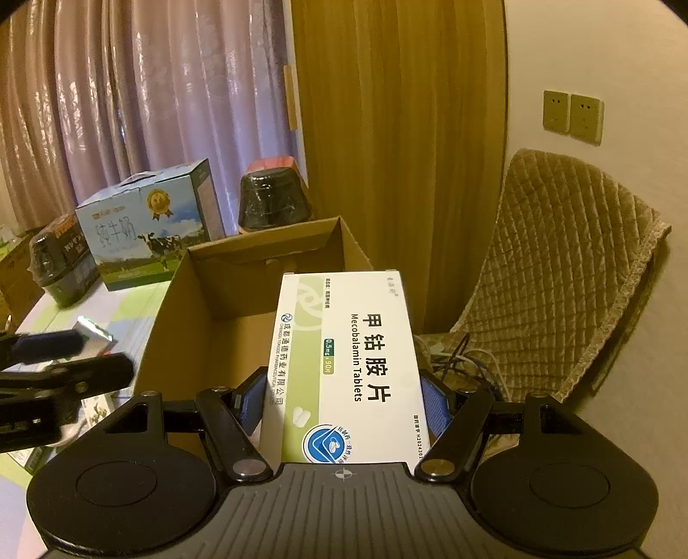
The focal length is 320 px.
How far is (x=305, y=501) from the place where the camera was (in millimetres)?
48

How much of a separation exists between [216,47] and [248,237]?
4.146ft

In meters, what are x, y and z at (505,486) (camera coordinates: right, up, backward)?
(0.030, -0.036, -0.047)

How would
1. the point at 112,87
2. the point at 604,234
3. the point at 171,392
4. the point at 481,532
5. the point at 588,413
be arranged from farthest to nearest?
1. the point at 112,87
2. the point at 588,413
3. the point at 604,234
4. the point at 171,392
5. the point at 481,532

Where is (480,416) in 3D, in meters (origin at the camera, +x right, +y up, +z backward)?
(0.037, -0.032, -0.077)

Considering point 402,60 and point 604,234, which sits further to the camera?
point 402,60

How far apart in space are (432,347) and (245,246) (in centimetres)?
57.1

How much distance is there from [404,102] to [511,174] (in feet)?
0.93

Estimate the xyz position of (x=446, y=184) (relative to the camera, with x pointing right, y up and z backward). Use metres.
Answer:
(0.258, 0.278, -0.735)

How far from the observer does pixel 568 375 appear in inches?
18.61

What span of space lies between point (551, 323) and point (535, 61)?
572 millimetres

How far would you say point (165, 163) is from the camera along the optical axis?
1264 mm

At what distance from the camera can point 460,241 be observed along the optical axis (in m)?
0.84

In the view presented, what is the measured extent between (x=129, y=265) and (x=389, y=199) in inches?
23.53

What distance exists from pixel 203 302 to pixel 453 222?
0.65m

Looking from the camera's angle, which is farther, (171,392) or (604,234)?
(604,234)

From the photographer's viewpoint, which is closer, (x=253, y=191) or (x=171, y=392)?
(x=171, y=392)

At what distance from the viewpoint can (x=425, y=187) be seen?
72.9 cm

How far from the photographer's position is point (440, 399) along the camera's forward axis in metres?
0.11

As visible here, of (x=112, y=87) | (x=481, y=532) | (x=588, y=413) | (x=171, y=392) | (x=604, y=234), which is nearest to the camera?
(x=481, y=532)

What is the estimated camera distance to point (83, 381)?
0.10m

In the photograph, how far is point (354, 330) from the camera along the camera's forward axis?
0.15m

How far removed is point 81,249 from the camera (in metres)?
0.54
